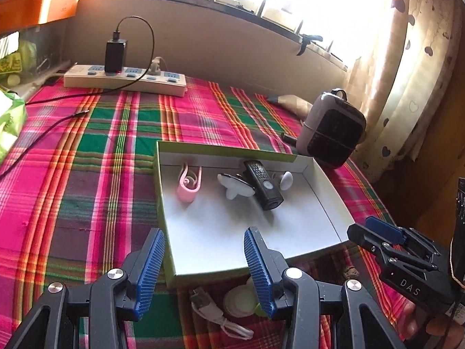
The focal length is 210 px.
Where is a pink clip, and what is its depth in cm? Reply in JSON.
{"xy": [189, 181], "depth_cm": 22.6}
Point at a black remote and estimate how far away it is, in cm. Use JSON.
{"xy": [268, 197], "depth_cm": 22.4}
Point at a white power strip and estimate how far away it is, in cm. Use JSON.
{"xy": [84, 76], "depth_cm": 32.2}
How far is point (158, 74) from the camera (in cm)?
38.6
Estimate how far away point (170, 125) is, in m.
0.308
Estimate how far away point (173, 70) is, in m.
0.528
